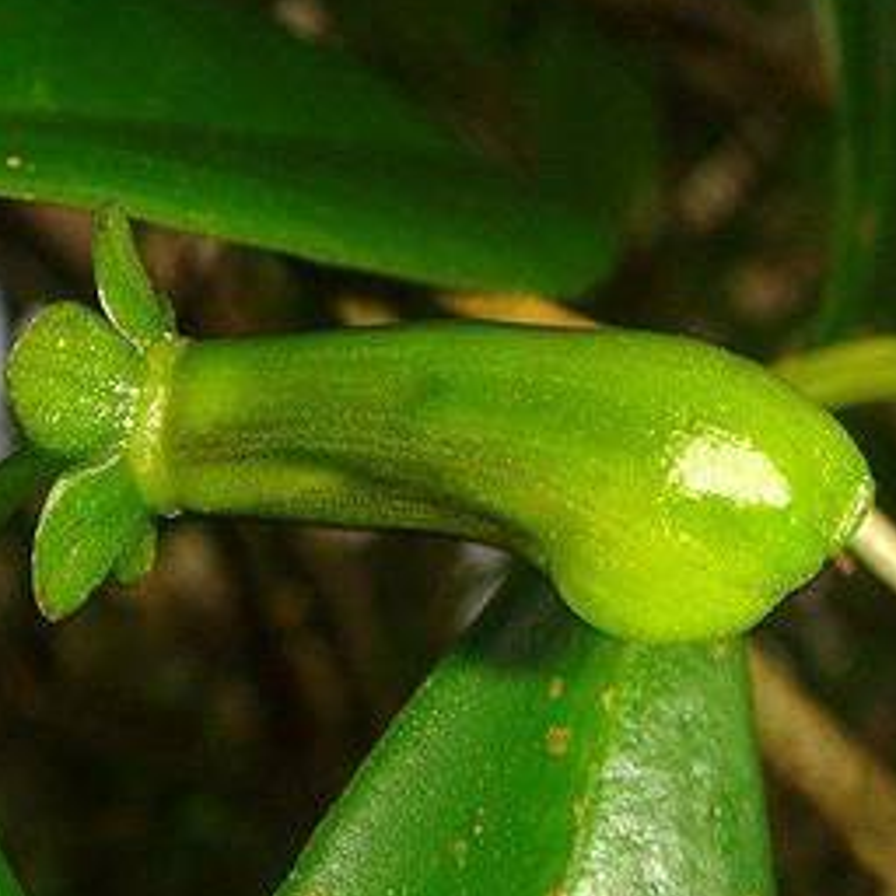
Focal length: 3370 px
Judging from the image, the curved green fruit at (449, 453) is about twenty-nine millimetres long.
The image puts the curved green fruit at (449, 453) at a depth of one hundred thirteen millimetres.
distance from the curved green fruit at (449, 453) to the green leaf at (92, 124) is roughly twenty-one millimetres
